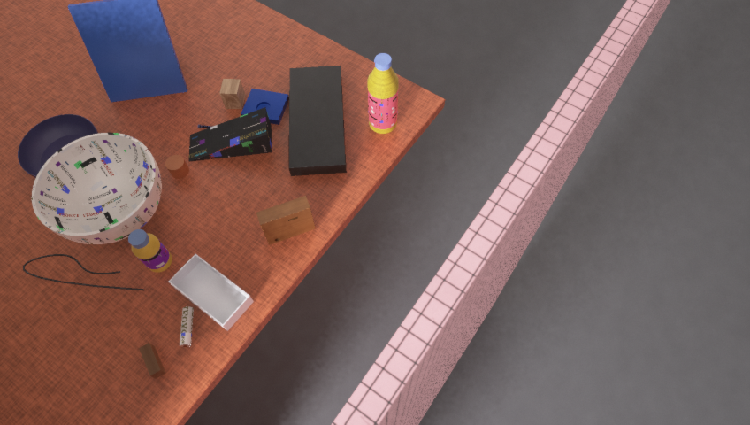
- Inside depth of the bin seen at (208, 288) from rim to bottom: 0.029 m
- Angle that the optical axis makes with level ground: 62 degrees
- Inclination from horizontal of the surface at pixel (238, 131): 20 degrees
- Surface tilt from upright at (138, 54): 21 degrees
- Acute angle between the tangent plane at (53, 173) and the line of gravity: 6 degrees
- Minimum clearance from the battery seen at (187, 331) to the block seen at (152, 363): 0.038 m
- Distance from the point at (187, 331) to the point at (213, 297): 0.074 m
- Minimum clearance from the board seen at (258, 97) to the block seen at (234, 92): 0.008 m
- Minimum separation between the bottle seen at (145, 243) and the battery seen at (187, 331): 0.091 m
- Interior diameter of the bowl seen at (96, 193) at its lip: 0.199 m
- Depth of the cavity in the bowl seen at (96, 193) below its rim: 0.106 m
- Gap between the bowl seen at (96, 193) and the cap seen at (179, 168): 0.030 m
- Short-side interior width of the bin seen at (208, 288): 0.061 m
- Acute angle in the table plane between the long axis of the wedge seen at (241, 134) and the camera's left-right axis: 7 degrees
